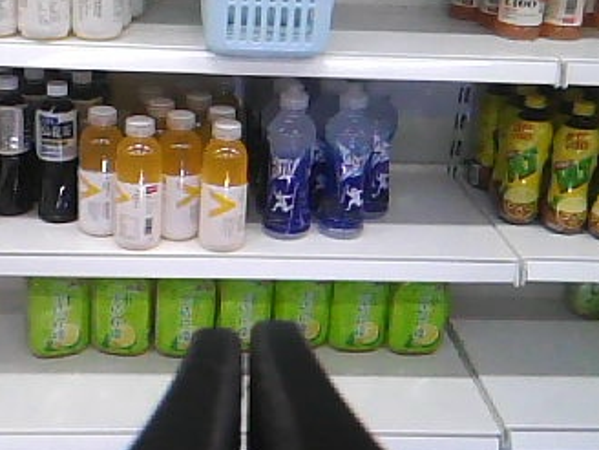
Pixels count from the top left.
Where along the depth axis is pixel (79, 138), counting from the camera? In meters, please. Its depth is about 1.283 m.
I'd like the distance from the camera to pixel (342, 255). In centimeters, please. 130.8 cm.
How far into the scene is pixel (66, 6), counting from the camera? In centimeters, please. Depth: 110.4 cm.
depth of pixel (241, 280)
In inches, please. Roughly 56.3 in from the viewpoint.
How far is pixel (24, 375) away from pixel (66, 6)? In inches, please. It comes to 23.5 in.
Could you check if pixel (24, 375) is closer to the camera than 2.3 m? yes
